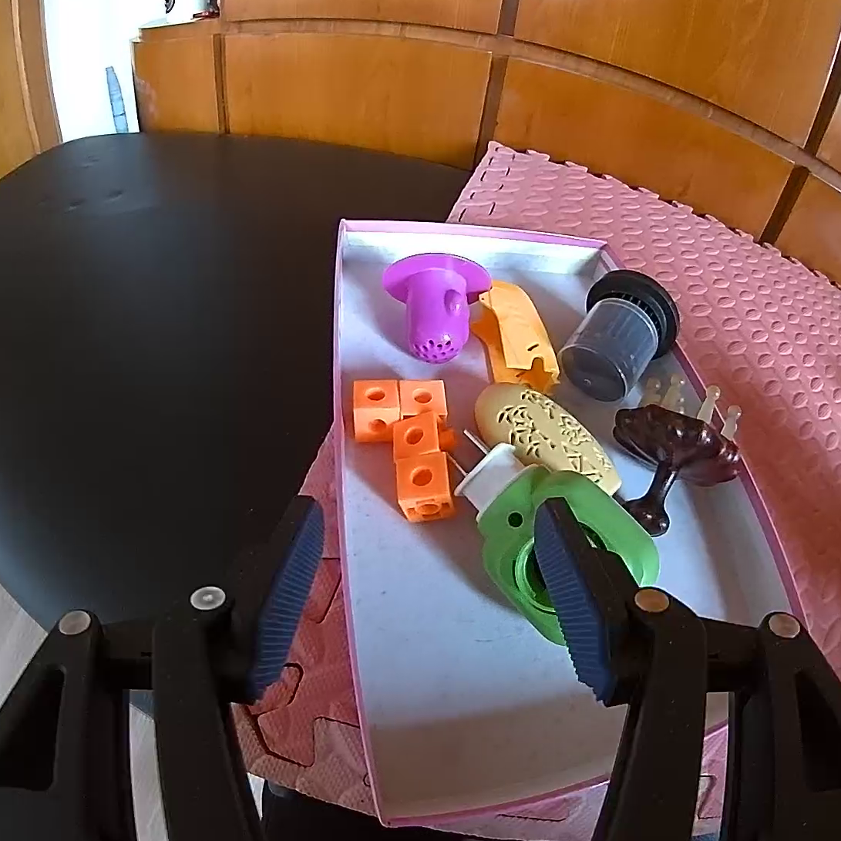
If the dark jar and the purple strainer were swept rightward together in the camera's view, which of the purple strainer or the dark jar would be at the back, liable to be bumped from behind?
the purple strainer
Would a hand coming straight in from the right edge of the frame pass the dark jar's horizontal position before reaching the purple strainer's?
yes
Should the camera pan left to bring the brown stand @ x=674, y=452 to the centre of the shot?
no
